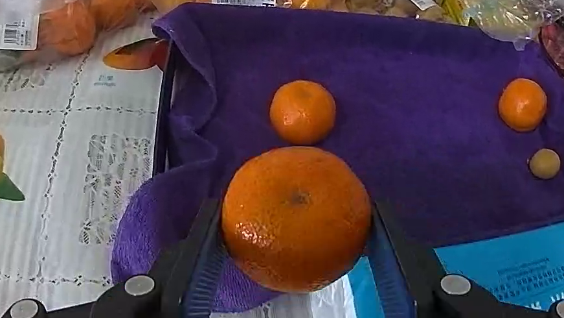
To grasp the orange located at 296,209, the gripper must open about 4 centimeters.
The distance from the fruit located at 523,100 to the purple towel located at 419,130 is 9 centimeters.
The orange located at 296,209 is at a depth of 10 centimeters.
